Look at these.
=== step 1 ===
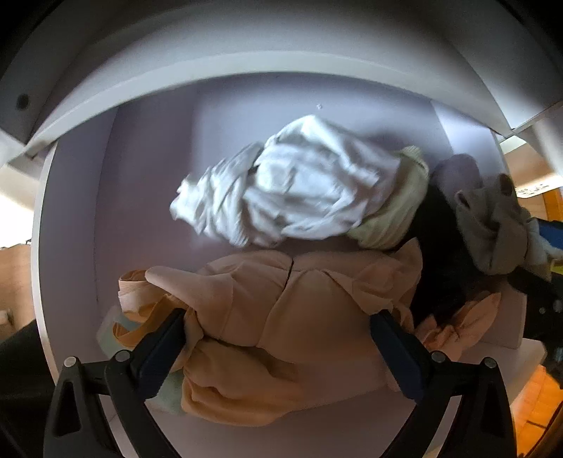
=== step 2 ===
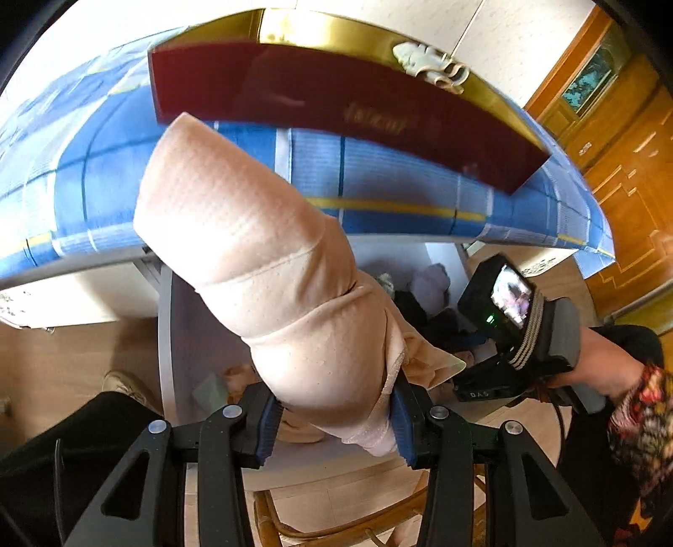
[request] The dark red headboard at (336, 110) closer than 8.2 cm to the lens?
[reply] No.
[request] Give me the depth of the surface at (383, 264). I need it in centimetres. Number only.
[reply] 40.7
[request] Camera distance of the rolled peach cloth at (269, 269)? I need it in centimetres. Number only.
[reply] 6.7
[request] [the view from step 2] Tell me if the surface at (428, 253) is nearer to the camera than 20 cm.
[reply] No.
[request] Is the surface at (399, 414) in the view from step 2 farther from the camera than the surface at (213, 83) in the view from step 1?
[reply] No.
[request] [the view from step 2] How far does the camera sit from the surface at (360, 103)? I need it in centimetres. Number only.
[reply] 10.7
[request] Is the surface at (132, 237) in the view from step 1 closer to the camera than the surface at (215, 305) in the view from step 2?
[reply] No.
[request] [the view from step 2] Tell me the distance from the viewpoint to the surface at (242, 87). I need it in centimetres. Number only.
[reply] 9.2
